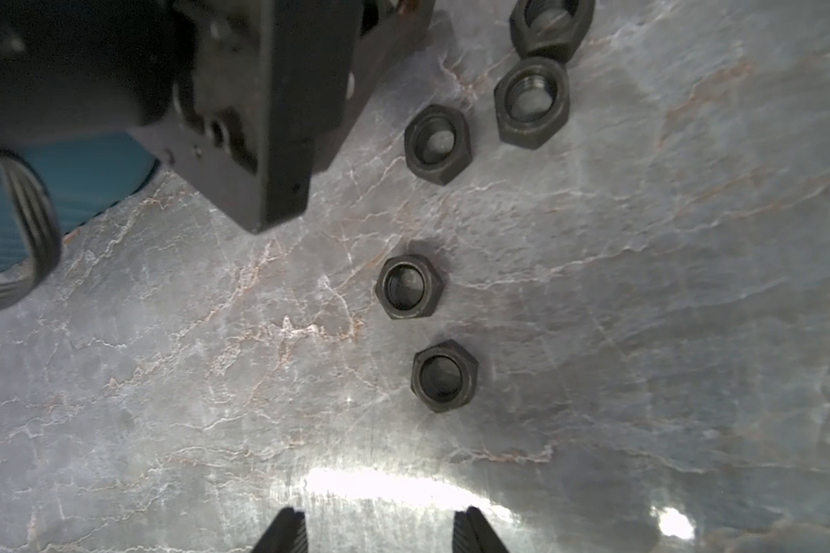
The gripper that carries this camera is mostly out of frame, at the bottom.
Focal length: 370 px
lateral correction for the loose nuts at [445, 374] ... right
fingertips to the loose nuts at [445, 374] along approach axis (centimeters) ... 4.5
